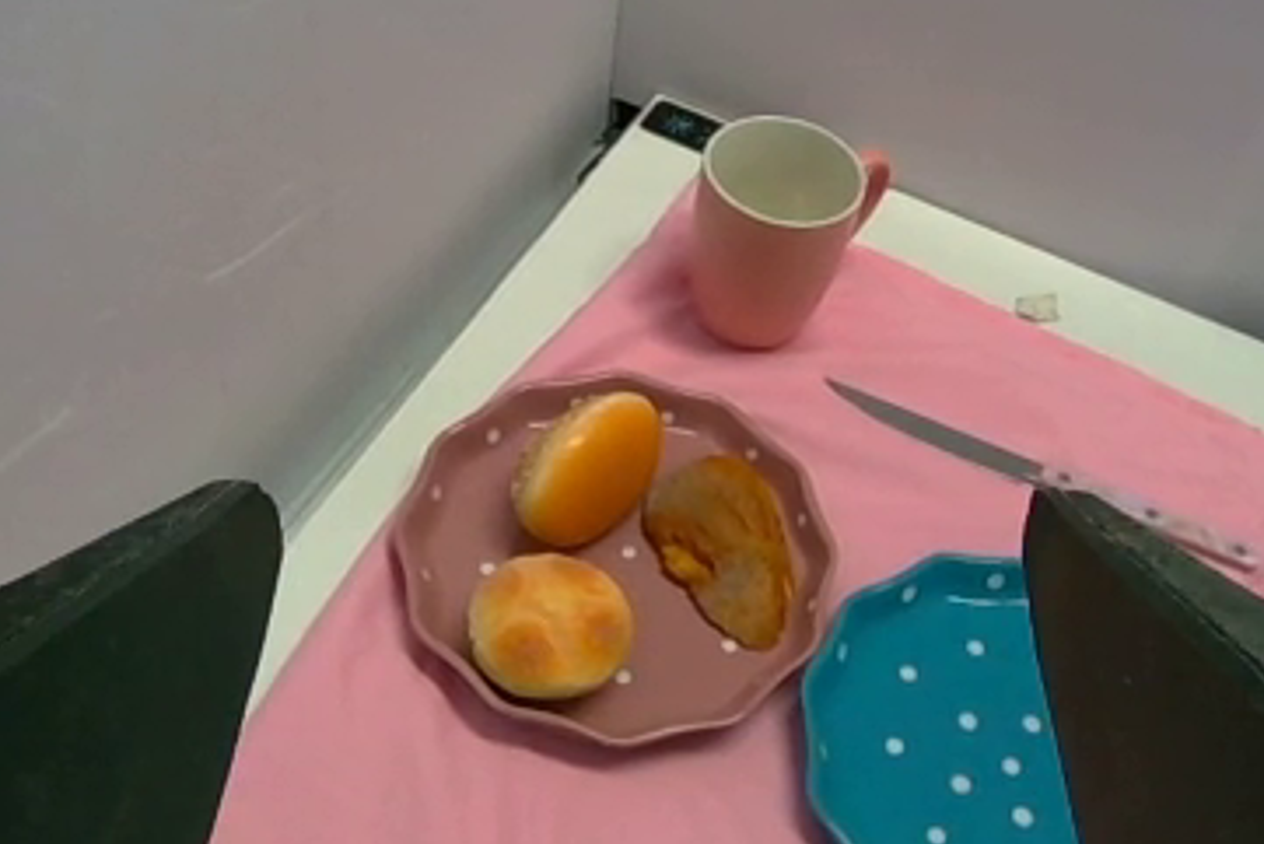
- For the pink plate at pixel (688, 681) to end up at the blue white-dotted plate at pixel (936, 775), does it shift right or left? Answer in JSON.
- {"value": "right"}
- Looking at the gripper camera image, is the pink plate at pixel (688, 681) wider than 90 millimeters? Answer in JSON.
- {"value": true}
